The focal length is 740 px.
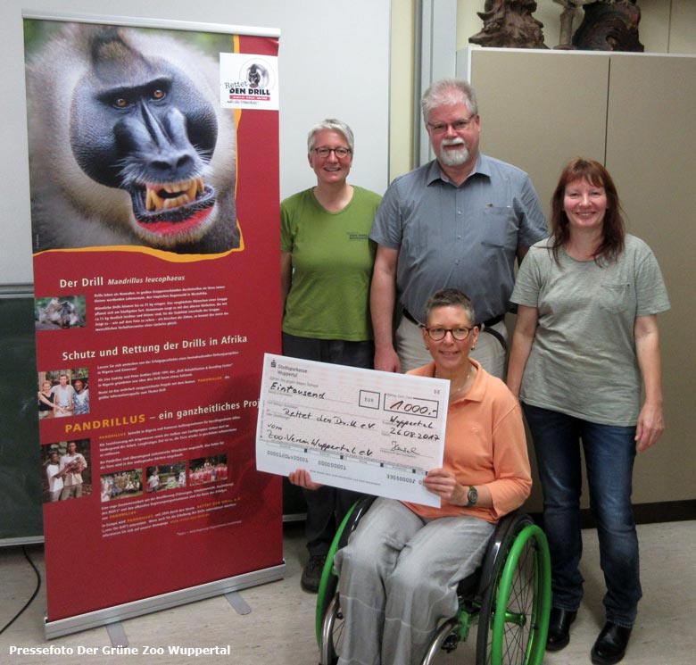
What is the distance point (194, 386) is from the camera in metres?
2.42

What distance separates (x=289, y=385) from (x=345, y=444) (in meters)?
0.23

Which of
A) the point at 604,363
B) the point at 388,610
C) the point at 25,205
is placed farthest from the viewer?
the point at 25,205

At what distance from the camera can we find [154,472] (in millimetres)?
2396

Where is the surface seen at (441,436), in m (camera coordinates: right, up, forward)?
(0.23, -0.26, 1.84)

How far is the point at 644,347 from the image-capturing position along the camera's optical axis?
214 cm

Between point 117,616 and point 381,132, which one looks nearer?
point 117,616

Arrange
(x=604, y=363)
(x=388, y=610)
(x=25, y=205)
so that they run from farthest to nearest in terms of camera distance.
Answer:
(x=25, y=205) > (x=604, y=363) > (x=388, y=610)

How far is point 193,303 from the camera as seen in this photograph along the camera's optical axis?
93.5 inches

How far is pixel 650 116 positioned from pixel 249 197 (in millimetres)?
1615

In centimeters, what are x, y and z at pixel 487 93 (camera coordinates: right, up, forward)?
(52, 90, 276)

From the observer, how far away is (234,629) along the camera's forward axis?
2.42 meters

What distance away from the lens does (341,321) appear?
259 cm

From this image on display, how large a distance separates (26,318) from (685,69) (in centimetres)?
270

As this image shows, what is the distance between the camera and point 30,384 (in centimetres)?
284

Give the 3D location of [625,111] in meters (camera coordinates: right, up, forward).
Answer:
(1.07, 0.85, 2.85)

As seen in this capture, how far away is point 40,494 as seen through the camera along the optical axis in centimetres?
291

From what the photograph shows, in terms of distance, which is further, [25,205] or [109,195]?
[25,205]

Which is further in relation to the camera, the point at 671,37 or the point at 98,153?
the point at 671,37

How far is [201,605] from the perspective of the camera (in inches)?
101

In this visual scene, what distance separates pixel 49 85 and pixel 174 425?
1.09 meters

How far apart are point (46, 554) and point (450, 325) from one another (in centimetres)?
144

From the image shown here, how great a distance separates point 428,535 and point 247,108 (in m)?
1.43
